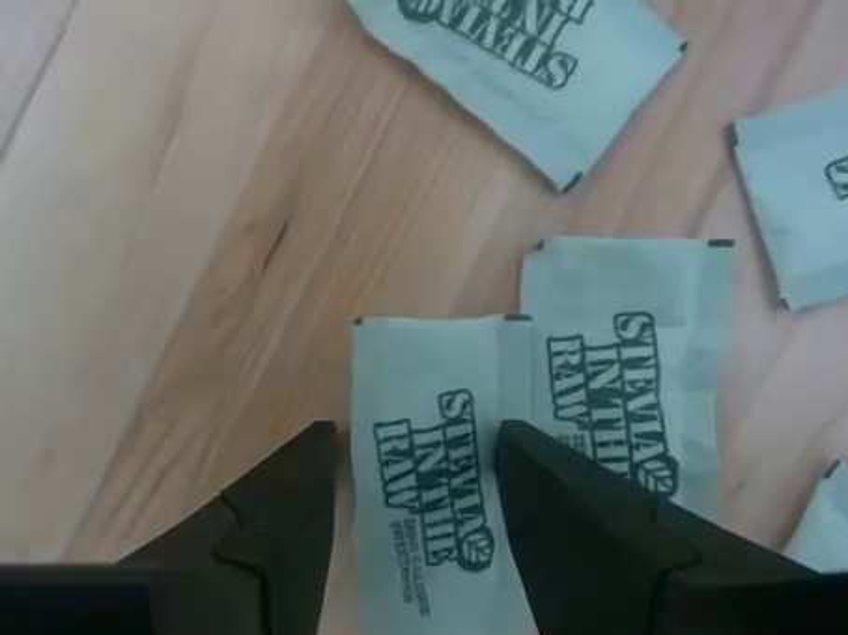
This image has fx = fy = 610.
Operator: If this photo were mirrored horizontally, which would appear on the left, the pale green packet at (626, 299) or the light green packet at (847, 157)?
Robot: the light green packet
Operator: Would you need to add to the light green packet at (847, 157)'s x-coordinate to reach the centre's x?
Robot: no
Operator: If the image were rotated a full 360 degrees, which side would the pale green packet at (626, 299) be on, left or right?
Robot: right
